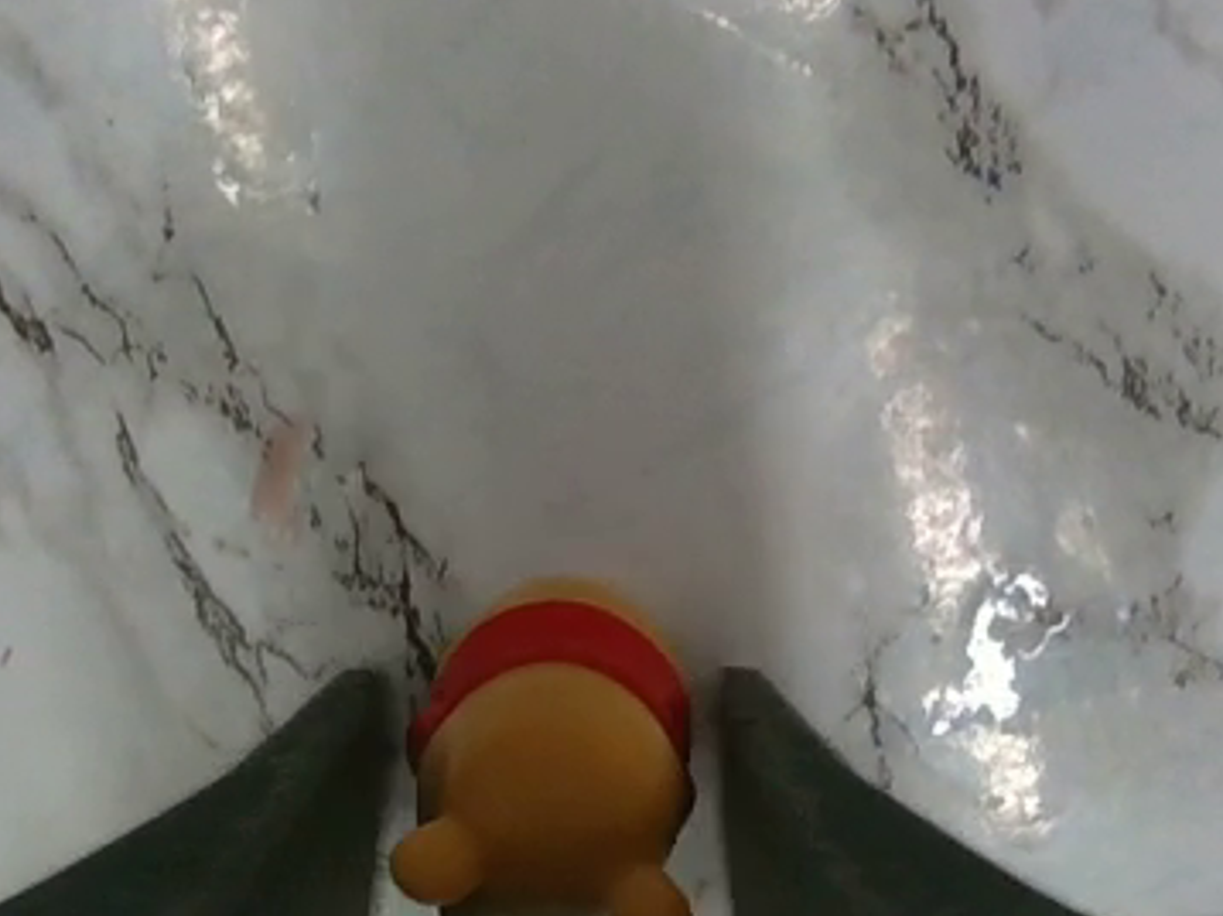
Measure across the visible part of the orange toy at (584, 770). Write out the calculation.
True size ≈ 2.3 cm
Edge pixels: (418, 770), (684, 770)
Apparent size = 684 - 418 = 266 px
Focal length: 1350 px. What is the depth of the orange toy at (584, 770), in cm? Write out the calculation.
Distance from the camera = focal length · true size / apparent size = 1350 · 2.3 / 266 = 11.7 cm
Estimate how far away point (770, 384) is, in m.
0.14
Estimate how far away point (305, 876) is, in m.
0.10
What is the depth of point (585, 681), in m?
0.12
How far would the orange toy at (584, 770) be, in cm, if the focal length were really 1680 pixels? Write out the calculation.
Distance from the camera = focal length · true size / apparent size = 1680 · 2.3 / 266 = 14.5 cm
